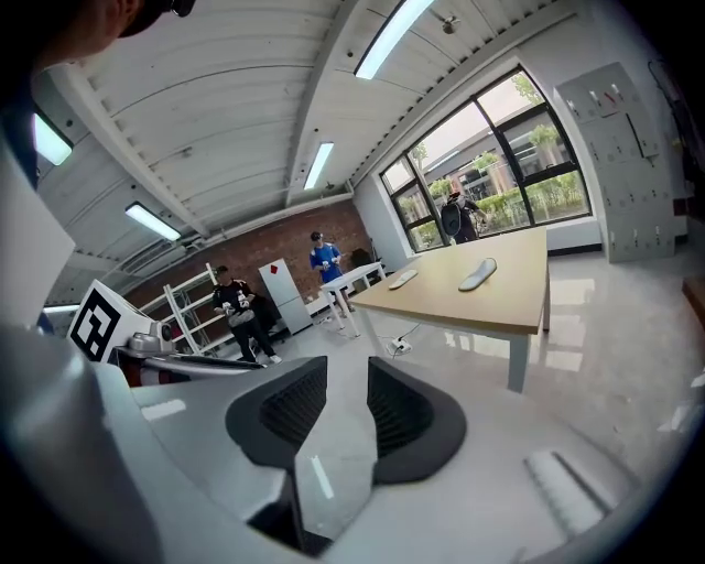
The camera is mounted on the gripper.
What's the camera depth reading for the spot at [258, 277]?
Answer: about 3.25m
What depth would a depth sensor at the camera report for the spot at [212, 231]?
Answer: about 2.88m
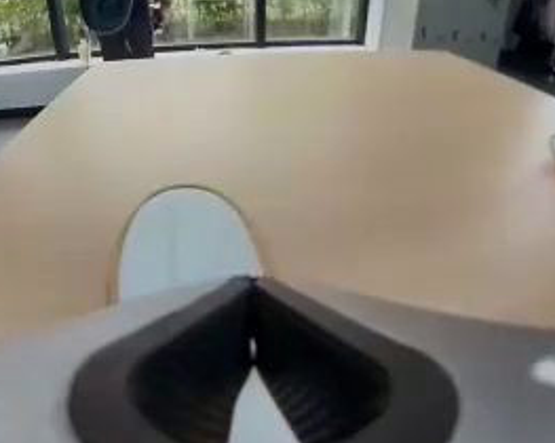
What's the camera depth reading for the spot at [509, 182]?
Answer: about 0.31m
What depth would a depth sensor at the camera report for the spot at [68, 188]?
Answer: about 0.28m
